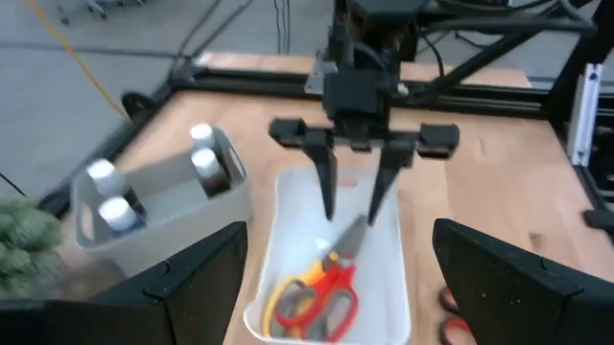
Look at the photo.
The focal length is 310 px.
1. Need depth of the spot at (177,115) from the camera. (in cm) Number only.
60.3
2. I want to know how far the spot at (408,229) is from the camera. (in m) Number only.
0.403
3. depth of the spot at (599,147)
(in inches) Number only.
21.7
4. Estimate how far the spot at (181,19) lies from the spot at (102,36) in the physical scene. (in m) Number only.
0.763
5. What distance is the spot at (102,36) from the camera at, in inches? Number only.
116.6
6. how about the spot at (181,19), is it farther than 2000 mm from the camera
Yes
